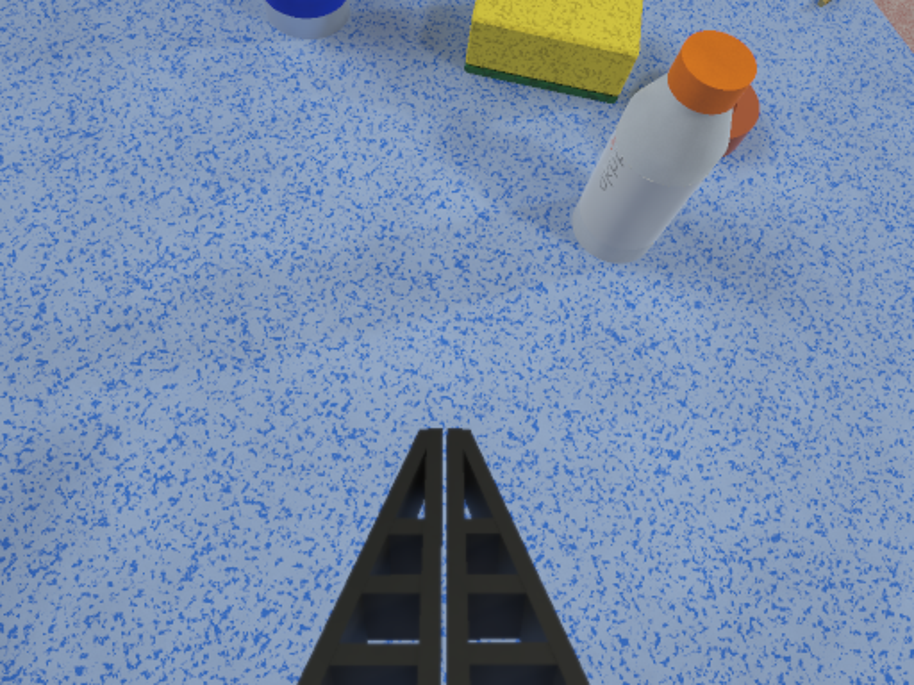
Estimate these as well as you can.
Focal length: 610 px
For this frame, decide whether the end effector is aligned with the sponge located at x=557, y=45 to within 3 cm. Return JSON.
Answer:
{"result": false}
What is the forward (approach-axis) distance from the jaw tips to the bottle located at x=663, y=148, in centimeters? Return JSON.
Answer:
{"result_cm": 16.5}
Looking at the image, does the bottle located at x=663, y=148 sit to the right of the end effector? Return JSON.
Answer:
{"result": true}
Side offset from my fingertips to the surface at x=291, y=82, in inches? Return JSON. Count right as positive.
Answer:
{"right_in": -3.6}
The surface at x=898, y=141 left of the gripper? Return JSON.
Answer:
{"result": false}
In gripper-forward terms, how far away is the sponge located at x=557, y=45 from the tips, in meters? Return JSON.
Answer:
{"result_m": 0.287}
